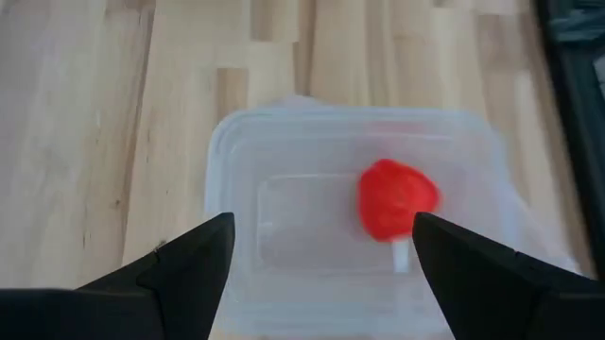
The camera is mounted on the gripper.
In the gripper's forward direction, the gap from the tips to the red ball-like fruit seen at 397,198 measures 10 centimeters.
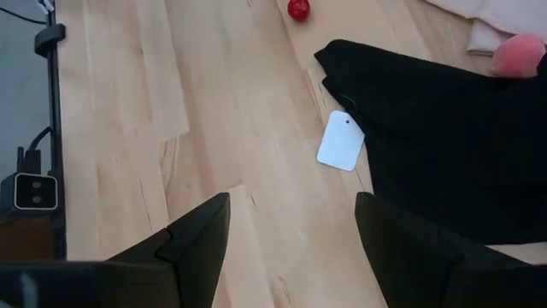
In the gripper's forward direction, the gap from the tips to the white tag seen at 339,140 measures 15 centimeters.
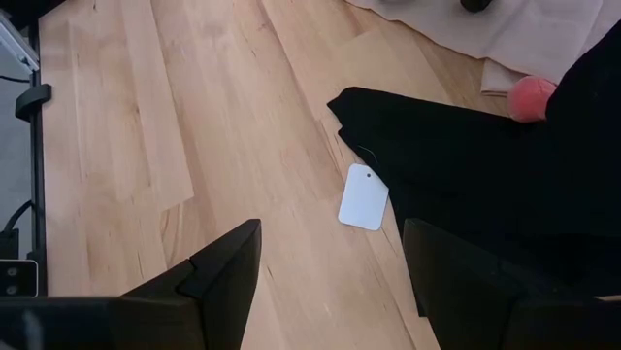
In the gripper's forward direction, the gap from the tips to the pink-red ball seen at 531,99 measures 13 centimeters.
